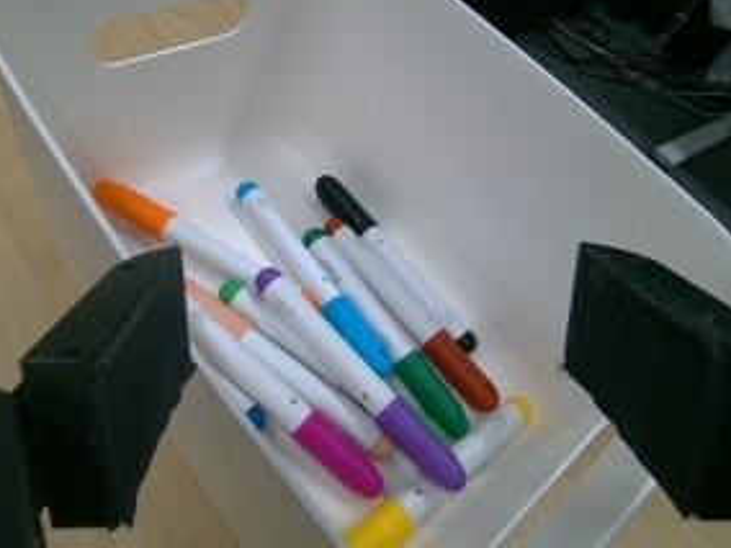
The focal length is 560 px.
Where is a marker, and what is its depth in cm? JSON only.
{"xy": [446, 356], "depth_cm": 28.8}
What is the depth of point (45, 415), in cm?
6.3
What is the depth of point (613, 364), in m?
0.09
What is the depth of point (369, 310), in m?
0.29
